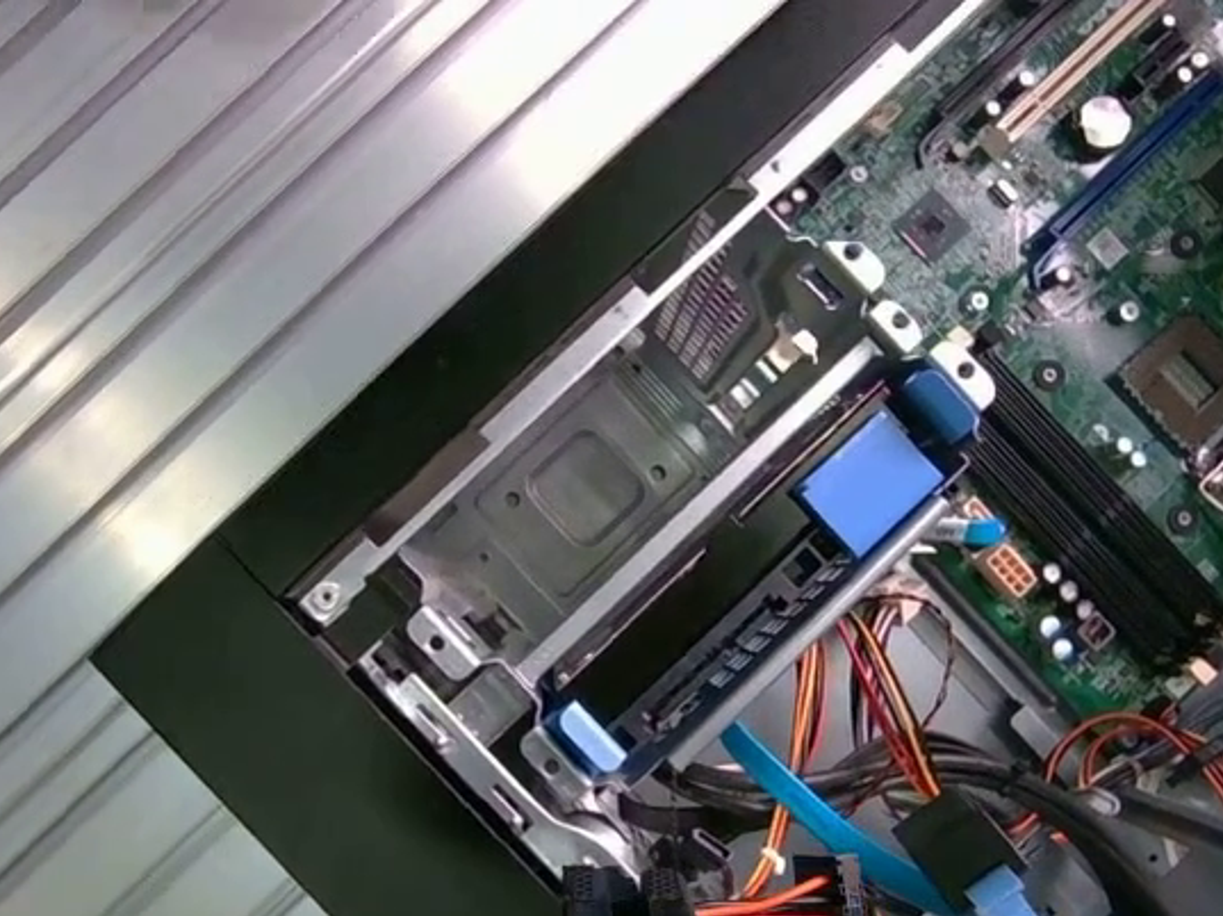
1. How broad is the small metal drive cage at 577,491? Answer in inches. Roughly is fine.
roughly 3 inches
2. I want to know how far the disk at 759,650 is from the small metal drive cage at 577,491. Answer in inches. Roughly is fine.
roughly 6 inches
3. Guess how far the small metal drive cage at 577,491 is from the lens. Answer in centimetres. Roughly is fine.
roughly 35 centimetres
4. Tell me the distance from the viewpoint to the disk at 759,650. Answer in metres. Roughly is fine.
roughly 0.21 metres
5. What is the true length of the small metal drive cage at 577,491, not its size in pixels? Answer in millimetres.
roughly 137 millimetres
